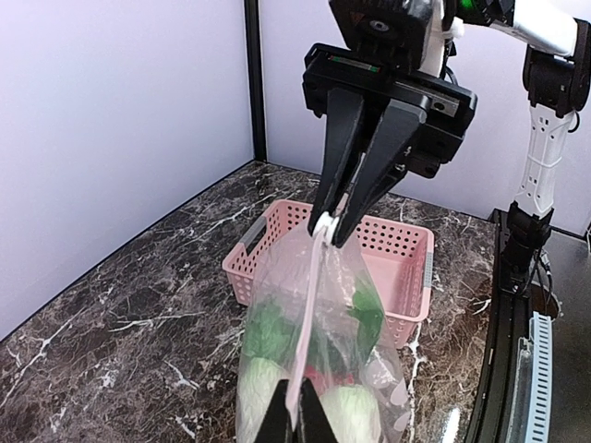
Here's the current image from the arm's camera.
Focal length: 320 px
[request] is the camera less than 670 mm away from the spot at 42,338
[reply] Yes
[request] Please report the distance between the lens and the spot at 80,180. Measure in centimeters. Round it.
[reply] Approx. 53 cm
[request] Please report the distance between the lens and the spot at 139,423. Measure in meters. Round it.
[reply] Approx. 0.32 m
